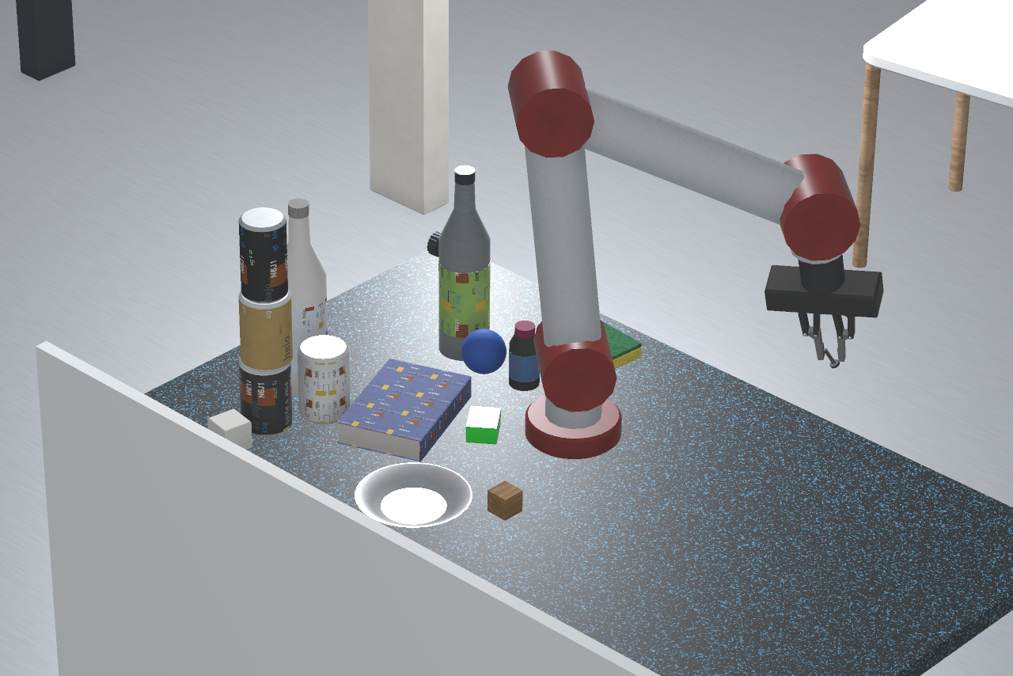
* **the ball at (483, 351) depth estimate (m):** 5.06
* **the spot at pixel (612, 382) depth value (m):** 4.85
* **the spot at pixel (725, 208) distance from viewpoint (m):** 6.81
